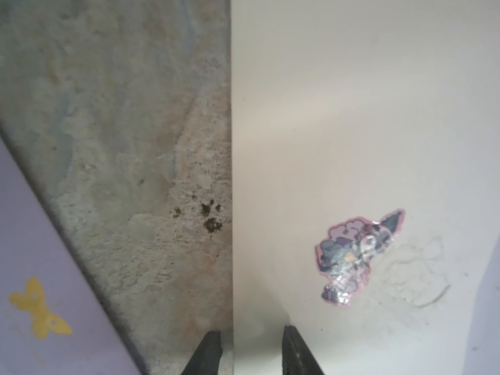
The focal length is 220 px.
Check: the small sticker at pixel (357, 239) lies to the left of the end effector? No
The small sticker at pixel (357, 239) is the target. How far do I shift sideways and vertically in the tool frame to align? 40 millimeters right, 42 millimeters up
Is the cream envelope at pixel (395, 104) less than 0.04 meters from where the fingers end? No
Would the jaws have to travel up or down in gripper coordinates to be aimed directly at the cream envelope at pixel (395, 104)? Up
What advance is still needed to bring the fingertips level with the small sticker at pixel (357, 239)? Approximately 9 millimeters
